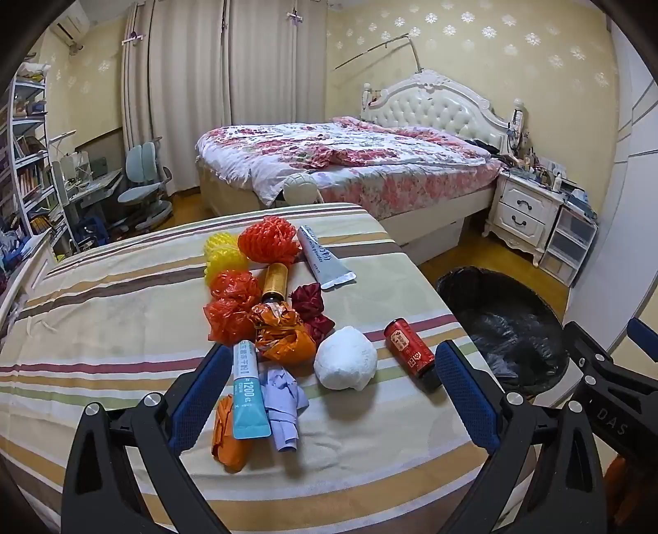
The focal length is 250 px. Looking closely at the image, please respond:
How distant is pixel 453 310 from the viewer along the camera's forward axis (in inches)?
17.44

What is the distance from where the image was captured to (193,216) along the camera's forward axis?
1.995 metres

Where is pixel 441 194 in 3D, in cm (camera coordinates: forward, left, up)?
(109.8, -52.9, 39.8)

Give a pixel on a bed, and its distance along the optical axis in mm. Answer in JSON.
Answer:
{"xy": [350, 164], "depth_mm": 789}

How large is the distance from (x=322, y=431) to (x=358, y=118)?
3.356m

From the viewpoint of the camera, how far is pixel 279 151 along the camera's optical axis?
838 millimetres

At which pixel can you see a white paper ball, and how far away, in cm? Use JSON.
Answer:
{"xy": [346, 364], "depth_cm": 15.8}

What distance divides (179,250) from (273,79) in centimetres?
298.3

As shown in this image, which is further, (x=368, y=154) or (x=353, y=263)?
(x=368, y=154)

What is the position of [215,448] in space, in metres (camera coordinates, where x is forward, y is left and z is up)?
(0.127, 0.078, -0.116)

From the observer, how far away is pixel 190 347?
20.5 centimetres

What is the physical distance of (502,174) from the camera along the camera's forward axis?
1373 millimetres

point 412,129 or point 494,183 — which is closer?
point 494,183

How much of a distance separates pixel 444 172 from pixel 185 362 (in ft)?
3.976

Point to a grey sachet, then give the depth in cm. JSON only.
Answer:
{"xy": [325, 259], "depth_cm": 29.1}

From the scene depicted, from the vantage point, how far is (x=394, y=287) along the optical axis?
0.284 m

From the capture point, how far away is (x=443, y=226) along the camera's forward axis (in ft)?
4.413

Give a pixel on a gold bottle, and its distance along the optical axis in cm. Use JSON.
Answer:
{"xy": [274, 284], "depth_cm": 25.0}

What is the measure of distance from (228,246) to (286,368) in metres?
0.149

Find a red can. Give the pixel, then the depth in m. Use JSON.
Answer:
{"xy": [409, 349], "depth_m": 0.192}

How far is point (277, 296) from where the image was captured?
9.48 inches

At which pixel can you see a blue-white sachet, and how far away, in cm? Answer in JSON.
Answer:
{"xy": [249, 392], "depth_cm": 15.3}

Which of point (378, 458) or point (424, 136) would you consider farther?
point (424, 136)
